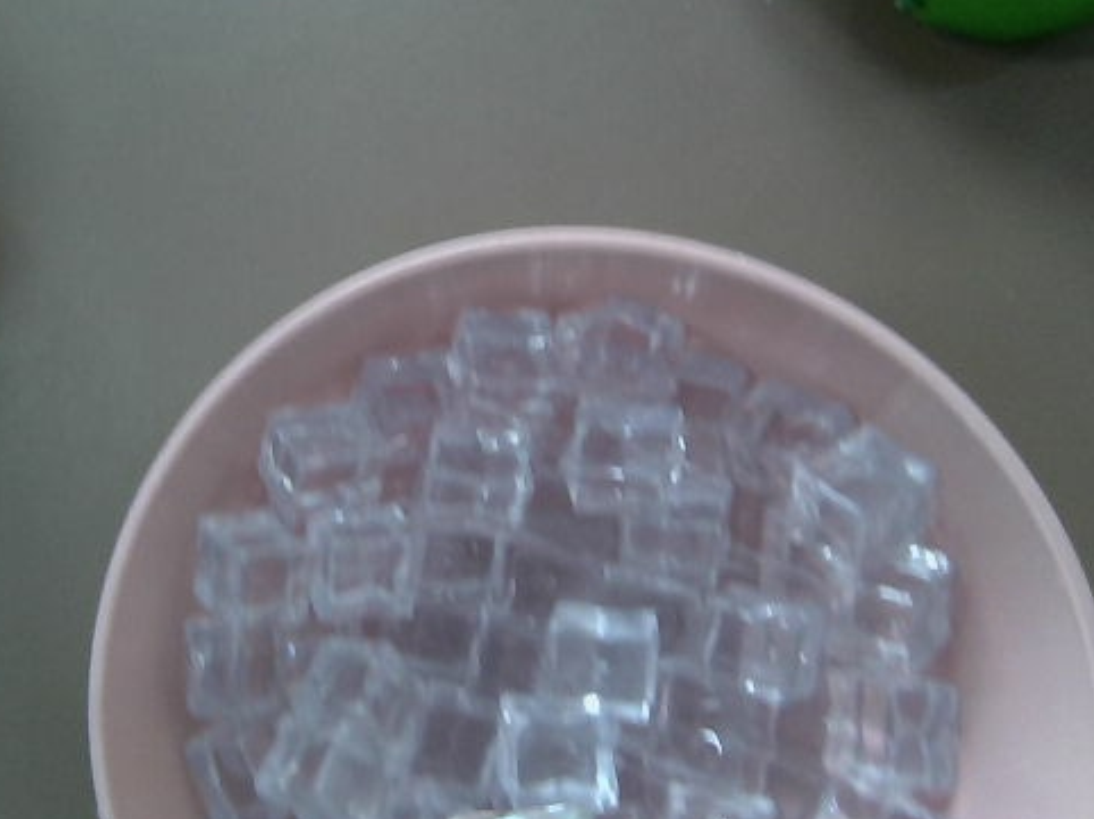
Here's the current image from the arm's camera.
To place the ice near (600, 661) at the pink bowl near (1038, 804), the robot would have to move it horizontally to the right in the image.
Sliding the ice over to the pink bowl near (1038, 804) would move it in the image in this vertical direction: down.
